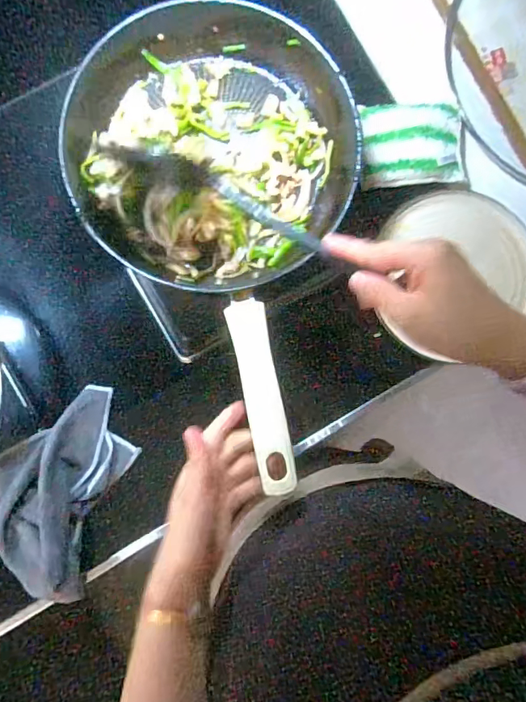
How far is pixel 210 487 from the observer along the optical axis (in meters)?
0.400

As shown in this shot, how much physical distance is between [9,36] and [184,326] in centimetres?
37.4

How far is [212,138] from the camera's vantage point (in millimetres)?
486

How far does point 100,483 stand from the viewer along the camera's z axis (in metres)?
0.521

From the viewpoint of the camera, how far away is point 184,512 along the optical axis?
393 mm

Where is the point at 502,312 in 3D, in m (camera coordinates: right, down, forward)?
(0.156, -0.025, 0.317)

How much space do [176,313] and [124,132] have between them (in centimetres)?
18.9

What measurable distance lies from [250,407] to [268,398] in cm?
1.7

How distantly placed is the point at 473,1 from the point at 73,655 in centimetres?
103.8

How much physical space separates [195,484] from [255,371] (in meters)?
0.109

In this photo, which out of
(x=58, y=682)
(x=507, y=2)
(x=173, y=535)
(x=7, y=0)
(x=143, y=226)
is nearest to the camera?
(x=173, y=535)

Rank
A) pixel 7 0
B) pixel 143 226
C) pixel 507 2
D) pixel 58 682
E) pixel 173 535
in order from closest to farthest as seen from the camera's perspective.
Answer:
pixel 173 535, pixel 143 226, pixel 7 0, pixel 507 2, pixel 58 682

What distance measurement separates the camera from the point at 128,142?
0.461 m

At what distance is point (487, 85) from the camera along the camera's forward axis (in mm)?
567

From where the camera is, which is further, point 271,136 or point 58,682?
point 58,682

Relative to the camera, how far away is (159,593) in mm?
381

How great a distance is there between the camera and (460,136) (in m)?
0.556

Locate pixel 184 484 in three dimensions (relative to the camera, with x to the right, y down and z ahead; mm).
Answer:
(-65, 110, 399)

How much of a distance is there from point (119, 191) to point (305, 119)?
7.80 inches

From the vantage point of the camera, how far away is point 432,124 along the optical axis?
1.783ft

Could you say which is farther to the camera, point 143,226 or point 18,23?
point 18,23

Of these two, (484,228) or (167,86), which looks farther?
(484,228)

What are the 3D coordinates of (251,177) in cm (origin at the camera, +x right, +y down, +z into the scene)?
(-1.1, -17.3, 48.1)
